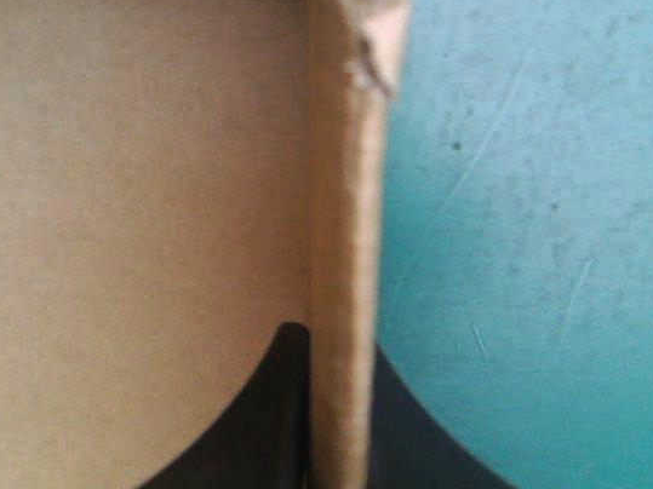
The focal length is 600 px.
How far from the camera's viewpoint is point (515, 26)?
0.154 meters

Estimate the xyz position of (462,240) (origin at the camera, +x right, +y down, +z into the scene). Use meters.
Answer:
(0.038, -0.001, 0.169)

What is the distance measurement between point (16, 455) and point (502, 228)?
157mm

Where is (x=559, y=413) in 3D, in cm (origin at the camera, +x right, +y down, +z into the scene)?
(6.8, 5.0, 18.2)

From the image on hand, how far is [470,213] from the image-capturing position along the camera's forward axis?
0.548 ft

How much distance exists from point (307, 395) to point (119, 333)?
9.5 centimetres

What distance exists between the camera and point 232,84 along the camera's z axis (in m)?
0.154

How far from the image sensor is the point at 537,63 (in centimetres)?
15.6

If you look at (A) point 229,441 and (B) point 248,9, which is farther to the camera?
(B) point 248,9

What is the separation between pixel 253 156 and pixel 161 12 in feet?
0.142

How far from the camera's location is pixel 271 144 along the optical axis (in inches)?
6.22

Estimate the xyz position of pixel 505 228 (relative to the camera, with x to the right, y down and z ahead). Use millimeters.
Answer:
(50, -5, 168)

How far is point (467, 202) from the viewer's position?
166 mm

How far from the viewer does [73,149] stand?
158mm

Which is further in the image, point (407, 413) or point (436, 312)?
point (436, 312)

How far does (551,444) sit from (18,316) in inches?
6.27

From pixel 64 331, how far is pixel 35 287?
0.048 feet

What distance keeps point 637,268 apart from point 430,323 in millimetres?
59

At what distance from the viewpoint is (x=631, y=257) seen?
0.169 meters

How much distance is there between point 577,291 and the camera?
0.564ft

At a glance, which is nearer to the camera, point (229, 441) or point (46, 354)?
point (229, 441)
